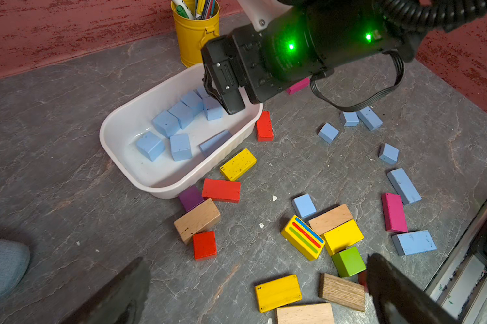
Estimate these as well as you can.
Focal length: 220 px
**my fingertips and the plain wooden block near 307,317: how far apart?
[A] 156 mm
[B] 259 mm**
[B] 259 mm

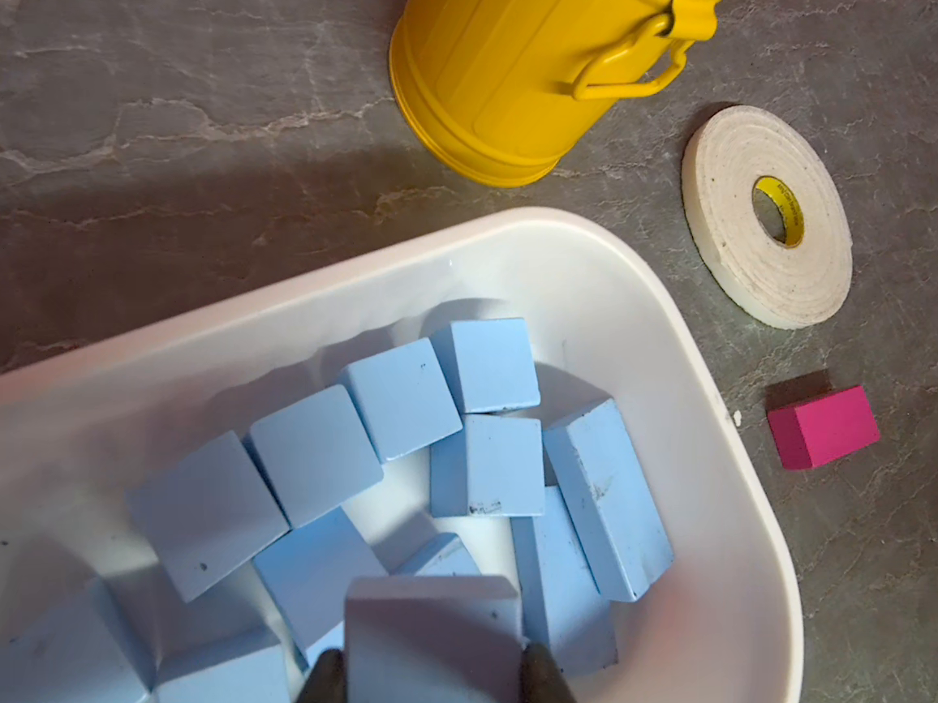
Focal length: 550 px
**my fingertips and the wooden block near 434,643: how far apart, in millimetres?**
16 mm

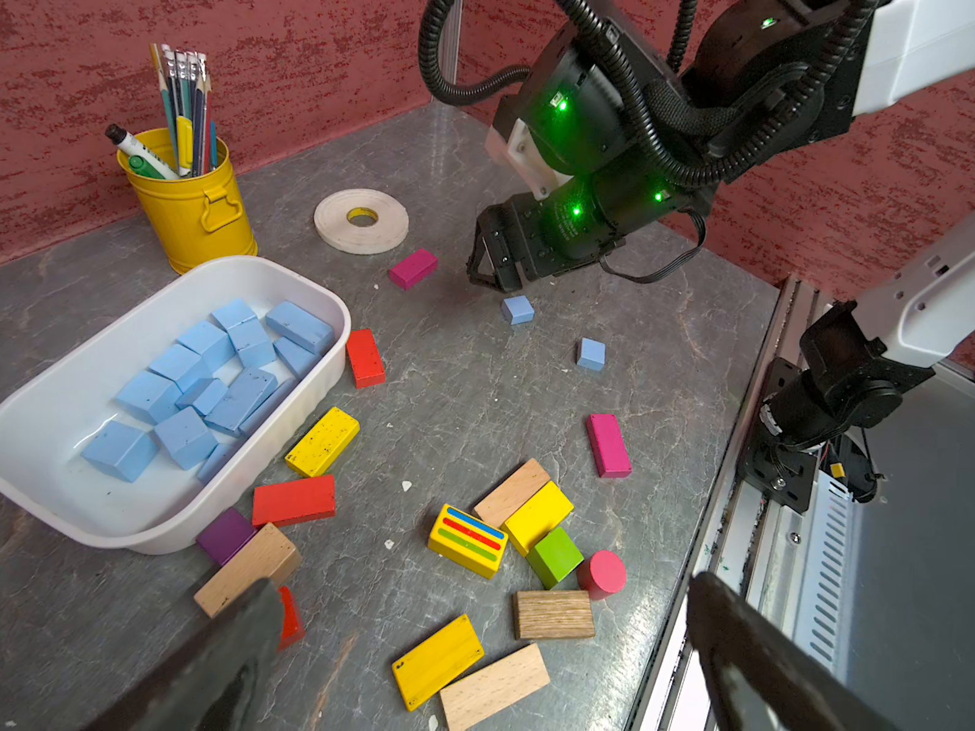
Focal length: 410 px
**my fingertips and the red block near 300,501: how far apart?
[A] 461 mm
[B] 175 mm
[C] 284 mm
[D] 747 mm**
[C] 284 mm

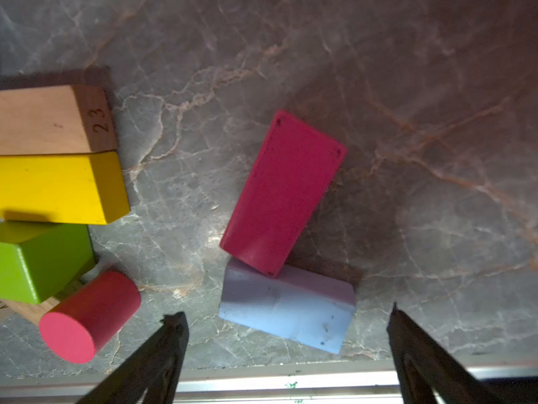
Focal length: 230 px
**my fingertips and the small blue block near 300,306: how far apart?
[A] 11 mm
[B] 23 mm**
[A] 11 mm

